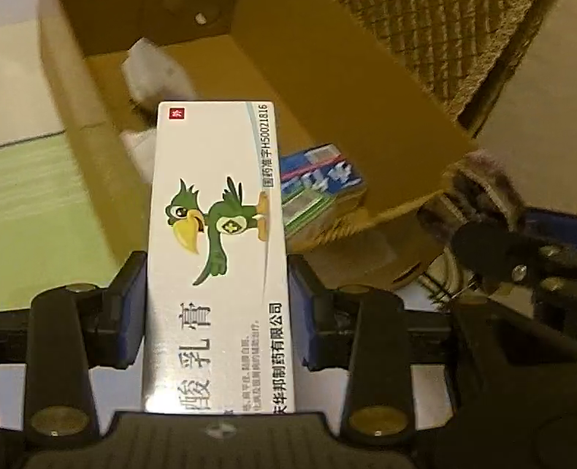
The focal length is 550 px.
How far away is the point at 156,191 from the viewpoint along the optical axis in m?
0.154

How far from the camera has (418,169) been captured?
397 millimetres

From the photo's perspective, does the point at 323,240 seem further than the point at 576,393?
Yes

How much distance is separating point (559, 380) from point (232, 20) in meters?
0.548

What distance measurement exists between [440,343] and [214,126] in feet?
0.330

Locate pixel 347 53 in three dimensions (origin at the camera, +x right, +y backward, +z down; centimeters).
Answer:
(4.9, -41.9, -14.3)

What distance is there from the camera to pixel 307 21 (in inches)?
17.65

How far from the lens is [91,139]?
33.0 cm

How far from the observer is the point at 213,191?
0.156 m

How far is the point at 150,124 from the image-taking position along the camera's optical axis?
1.501 ft

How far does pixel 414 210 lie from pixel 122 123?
0.274m

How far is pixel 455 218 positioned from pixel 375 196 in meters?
0.230

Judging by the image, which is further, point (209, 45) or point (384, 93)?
point (209, 45)

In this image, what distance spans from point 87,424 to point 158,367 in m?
0.071

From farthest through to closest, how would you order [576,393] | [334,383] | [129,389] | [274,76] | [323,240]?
[274,76] → [334,383] → [129,389] → [323,240] → [576,393]

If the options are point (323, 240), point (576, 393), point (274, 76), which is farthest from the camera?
point (274, 76)

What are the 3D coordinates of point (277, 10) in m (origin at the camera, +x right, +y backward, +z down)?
(-0.007, -0.478, -0.207)

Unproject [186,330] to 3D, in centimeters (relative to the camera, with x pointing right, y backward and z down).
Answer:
(-2.6, -13.8, 2.5)

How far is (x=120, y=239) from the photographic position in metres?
0.341

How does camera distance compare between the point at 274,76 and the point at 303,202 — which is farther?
the point at 274,76

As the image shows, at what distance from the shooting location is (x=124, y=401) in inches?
12.49

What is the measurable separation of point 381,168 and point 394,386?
1.207 ft

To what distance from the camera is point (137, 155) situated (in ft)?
1.280
